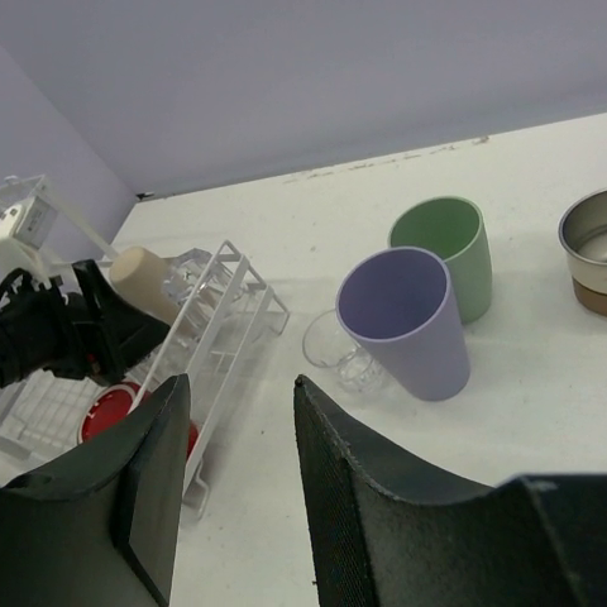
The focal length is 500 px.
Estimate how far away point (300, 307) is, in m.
0.592
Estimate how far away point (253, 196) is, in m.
0.785
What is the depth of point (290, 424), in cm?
50.6
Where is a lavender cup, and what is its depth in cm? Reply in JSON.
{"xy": [398, 309], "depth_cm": 43.3}
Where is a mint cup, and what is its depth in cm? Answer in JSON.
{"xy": [445, 226], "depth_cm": 44.6}
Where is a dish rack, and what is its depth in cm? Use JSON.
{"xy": [36, 417], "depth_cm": 74.8}
